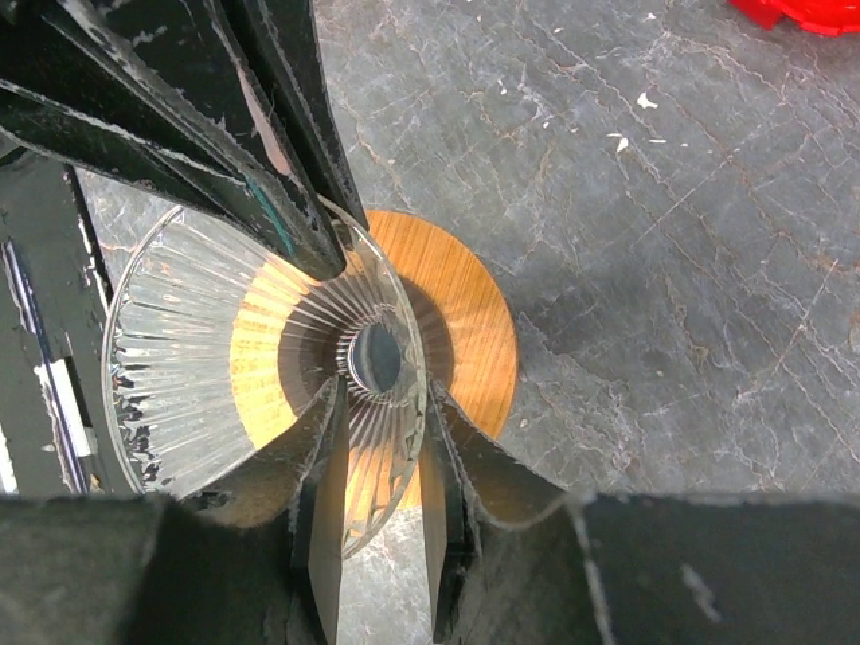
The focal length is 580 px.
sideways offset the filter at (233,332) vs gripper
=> Looks like 0.050 m left.
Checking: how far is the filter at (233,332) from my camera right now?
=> 0.191 m.
